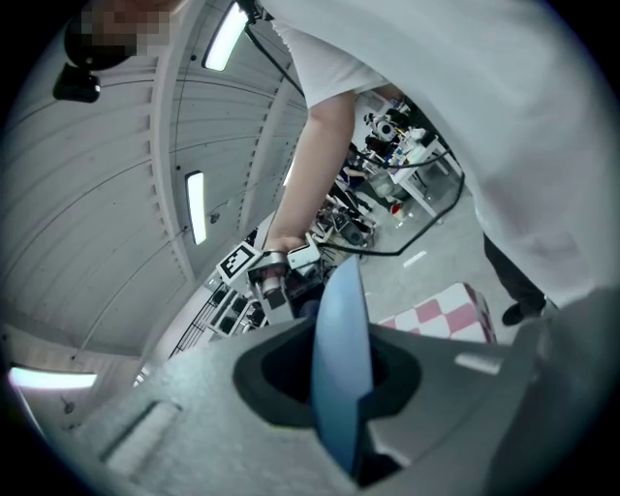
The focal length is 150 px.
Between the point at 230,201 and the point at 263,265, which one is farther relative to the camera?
the point at 230,201

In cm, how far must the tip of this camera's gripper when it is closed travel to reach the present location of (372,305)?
189.4

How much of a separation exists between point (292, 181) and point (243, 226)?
4195 millimetres

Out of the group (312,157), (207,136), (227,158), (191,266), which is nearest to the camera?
(312,157)

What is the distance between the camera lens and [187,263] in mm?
2141

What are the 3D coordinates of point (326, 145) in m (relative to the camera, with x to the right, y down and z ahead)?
(0.017, -0.177, 0.228)

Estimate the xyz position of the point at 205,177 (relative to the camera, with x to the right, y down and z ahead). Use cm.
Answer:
(-179.5, -109.9, 189.7)

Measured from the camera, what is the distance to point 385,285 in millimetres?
1734

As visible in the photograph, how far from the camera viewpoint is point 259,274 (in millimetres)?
192

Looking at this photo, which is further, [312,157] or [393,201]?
[393,201]

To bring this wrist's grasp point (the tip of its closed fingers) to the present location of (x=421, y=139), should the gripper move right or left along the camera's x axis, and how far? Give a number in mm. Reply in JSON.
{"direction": "right", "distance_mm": 919}

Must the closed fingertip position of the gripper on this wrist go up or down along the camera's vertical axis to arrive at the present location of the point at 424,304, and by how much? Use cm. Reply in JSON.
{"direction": "down", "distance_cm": 15.4}

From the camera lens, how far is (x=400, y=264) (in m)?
1.683

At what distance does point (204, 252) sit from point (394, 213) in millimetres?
3862

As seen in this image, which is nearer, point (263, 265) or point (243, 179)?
point (263, 265)

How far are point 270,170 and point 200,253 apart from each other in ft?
8.915

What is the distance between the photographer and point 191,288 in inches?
98.46

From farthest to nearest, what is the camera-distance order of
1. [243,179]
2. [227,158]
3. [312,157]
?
[243,179] > [227,158] > [312,157]

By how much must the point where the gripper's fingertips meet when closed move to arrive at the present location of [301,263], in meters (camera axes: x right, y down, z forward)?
(-0.031, -0.028, 0.107)

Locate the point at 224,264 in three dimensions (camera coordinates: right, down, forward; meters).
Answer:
(-0.148, 0.031, 0.210)

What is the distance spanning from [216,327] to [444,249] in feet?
11.146

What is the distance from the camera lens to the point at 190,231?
2.064m

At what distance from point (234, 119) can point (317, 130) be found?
8.852ft

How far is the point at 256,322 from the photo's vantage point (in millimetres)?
2406

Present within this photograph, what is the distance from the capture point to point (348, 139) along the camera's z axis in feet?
0.781

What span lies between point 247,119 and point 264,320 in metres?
3.663

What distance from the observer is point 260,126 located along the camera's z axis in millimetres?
2329
